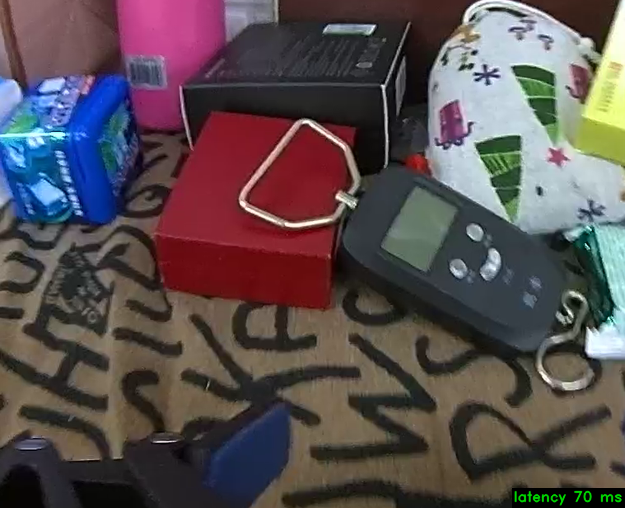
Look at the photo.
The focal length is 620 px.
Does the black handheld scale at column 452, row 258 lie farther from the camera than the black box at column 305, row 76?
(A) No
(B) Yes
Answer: A
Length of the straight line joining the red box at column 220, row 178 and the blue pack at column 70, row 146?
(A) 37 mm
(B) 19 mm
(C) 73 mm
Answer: C
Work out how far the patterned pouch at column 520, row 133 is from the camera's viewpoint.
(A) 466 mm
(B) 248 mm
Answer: B
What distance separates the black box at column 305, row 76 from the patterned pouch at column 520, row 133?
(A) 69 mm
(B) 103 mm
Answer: B
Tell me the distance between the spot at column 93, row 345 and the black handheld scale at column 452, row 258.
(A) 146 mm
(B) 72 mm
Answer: A
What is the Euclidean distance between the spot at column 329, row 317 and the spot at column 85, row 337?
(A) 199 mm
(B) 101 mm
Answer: B
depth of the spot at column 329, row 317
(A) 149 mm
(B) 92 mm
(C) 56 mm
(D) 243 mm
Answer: D
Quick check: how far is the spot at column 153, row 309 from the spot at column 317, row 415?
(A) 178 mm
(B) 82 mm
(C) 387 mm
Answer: B
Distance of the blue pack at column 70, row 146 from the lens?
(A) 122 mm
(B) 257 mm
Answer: B
